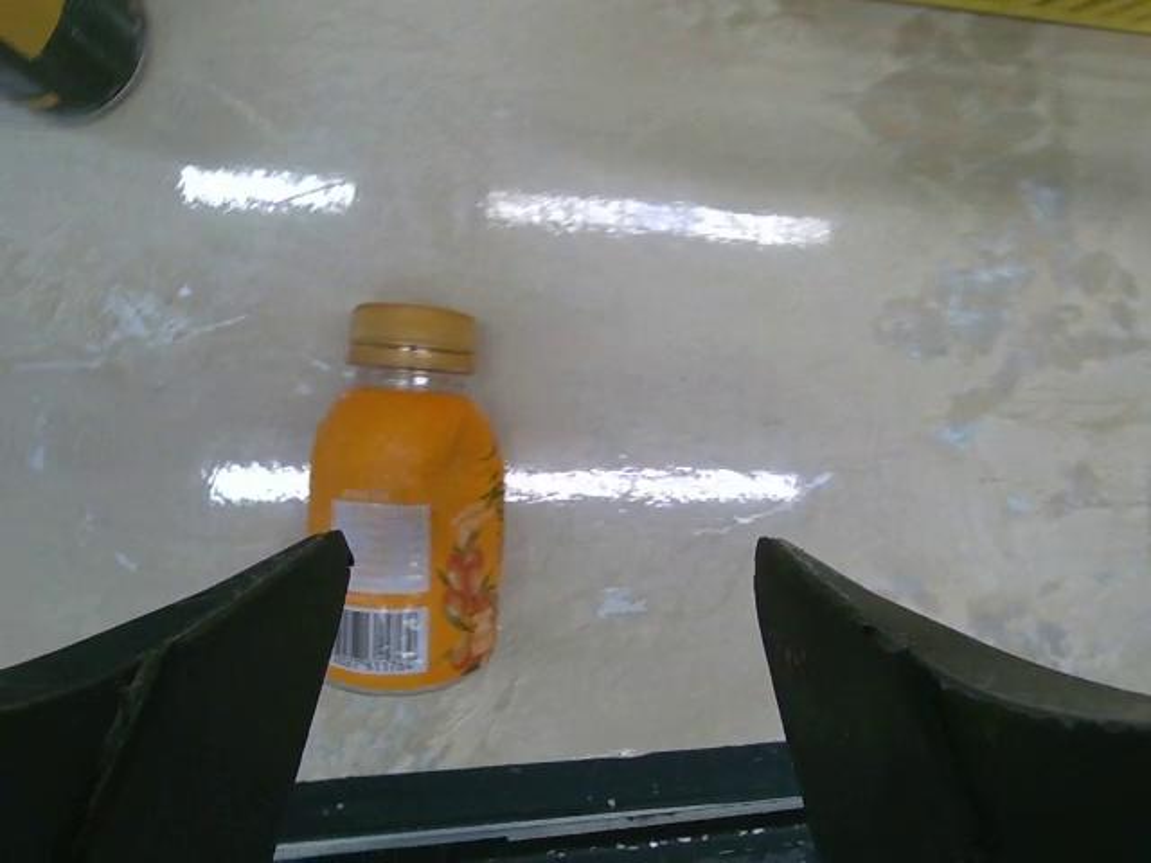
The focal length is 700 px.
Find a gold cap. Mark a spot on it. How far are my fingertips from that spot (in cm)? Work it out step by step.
Where the fingertips would meet: at (548, 553), depth ≈ 14.8 cm
Gold cap: at (392, 333), depth ≈ 21.1 cm
Forward = object depth − fingertip depth = 21.1 − 14.8 = 6.3 cm
Right of the fingertips ≈ -5.0 cm
Down from the fingertips ≈ -5.6 cm
Straight-line distance = √(forward² + right² + down²) = √(6.3² + (-5.0)² + (-5.6)²) = 9.8 cm
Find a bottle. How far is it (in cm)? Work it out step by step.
Position in the image: (405, 457)
Edge pixels: (405, 306), (405, 693)
Size in pixels = 693 − 306 = 387 px
True size ≈ 11.5 cm
Distance = focal length × true size ÷ size in pixels = 700 × 11.5 ÷ 387 = 20.8 cm
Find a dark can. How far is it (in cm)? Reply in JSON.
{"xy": [69, 53], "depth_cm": 18.2}
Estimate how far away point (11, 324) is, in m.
0.22
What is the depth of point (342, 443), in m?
0.21
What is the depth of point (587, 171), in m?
0.25
